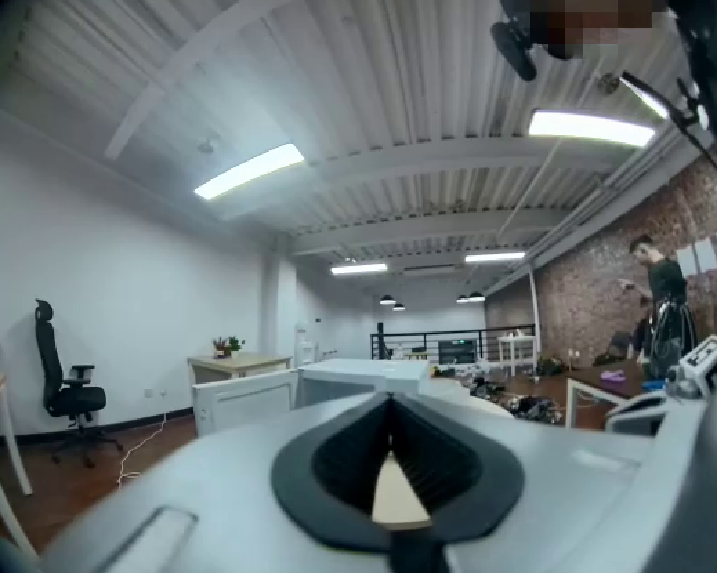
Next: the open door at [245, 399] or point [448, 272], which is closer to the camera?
the open door at [245, 399]
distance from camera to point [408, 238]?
~321.1 centimetres
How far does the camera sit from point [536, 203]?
~242.6 centimetres
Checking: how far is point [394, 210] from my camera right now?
~305.0 centimetres
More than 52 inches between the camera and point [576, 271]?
yes
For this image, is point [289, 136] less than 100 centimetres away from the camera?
no
